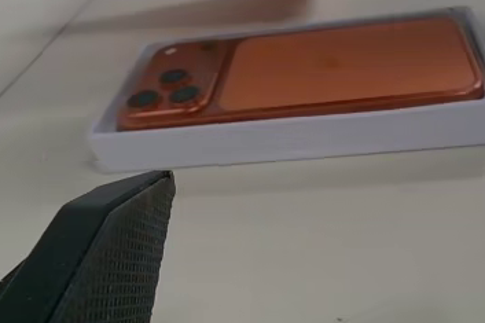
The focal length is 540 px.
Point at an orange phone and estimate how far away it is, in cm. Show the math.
Position in the image: (348, 57)
Opposite edges: (129, 93), (474, 54)
Size in the image = sqrt((474 - 129)^2 + (93 - 54)^2) = 347 px
Real size: about 15.8 cm
Depth = focal length * real size / size in the image = 540 * 15.8 / 347 = 24.6 cm
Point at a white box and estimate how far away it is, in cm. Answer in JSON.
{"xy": [476, 121], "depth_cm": 21.3}
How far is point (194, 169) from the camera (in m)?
0.235
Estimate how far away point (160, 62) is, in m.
0.271
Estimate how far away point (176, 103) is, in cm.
23.3
